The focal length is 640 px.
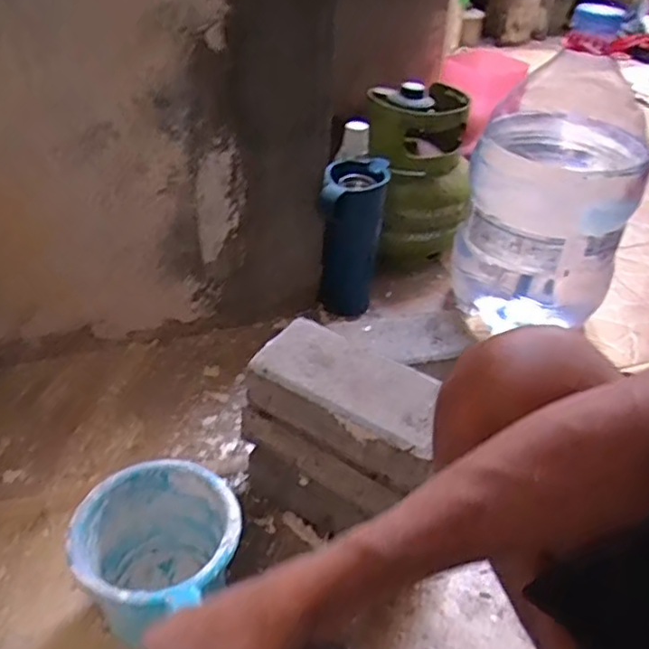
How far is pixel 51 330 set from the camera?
890 millimetres

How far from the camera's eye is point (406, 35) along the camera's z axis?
1213 mm

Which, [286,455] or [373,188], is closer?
[286,455]

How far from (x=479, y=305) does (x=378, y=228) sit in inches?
8.24

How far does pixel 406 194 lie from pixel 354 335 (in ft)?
0.89

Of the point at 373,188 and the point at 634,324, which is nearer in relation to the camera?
the point at 373,188

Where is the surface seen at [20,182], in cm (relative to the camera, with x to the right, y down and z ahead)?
(-35.6, -16.7, 75.0)

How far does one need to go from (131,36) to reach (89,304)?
1.193 ft

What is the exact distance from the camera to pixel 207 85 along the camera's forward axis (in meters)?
0.77

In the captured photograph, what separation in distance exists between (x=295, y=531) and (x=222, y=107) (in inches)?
20.21

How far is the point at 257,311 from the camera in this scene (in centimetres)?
98.9

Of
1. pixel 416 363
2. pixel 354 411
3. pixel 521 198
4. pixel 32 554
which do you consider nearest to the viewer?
pixel 354 411

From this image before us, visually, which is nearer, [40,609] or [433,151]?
[40,609]

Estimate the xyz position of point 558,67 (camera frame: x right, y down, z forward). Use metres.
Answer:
(0.322, -0.355, 0.873)

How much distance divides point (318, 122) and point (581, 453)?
658 millimetres

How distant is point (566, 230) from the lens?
996 mm

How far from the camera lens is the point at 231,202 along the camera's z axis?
86.1cm

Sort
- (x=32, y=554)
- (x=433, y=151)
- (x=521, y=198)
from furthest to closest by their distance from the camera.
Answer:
(x=433, y=151) → (x=521, y=198) → (x=32, y=554)

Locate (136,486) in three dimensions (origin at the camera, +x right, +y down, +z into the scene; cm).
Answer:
(-18.2, 15.7, 63.0)

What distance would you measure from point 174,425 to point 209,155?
1.143ft

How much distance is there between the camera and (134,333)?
94.8 cm

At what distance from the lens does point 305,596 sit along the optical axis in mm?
327

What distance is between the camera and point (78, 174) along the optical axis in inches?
30.08
